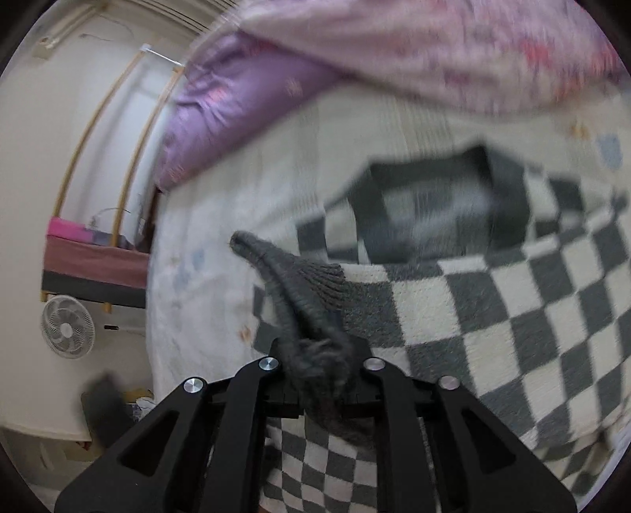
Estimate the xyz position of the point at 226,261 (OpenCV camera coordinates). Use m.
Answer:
(-0.191, 0.006, 0.503)

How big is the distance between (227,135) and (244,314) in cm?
43.5

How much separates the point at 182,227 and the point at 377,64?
68.0 centimetres

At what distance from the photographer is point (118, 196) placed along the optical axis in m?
1.315

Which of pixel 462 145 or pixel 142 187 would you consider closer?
pixel 462 145

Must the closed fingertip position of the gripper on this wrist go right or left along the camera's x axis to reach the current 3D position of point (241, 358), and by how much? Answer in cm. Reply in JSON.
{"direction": "left", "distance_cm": 14.2}

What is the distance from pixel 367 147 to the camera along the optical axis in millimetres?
346

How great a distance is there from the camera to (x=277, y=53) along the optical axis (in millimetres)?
412

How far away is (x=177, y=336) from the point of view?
59.9 centimetres

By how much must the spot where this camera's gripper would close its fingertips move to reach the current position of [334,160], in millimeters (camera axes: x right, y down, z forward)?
(31, -197, 250)

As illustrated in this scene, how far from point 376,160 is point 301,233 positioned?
159 millimetres

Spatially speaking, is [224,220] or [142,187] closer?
[224,220]

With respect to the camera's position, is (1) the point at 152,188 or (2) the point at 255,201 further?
(1) the point at 152,188

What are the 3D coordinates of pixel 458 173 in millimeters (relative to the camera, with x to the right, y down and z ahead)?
(177, -104, 251)

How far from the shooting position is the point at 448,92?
246mm

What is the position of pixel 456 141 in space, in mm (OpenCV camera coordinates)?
(192, -159, 262)

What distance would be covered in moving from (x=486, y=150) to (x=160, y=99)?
2474mm

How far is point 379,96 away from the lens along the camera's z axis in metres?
0.346

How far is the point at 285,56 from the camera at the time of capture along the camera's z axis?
1.286ft

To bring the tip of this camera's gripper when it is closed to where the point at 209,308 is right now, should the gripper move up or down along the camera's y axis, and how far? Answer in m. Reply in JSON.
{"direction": "down", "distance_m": 0.079}

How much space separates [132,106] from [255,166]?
197.2 centimetres

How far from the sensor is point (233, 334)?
0.450 metres

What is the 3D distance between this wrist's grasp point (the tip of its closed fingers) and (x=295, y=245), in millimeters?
254

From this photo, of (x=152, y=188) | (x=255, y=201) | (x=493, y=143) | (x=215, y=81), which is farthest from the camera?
(x=152, y=188)

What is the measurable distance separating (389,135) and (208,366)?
1.950 ft

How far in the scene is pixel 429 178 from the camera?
0.274 meters

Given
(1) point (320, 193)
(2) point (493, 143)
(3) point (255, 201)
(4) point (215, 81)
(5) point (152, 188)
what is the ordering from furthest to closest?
(5) point (152, 188)
(4) point (215, 81)
(3) point (255, 201)
(1) point (320, 193)
(2) point (493, 143)
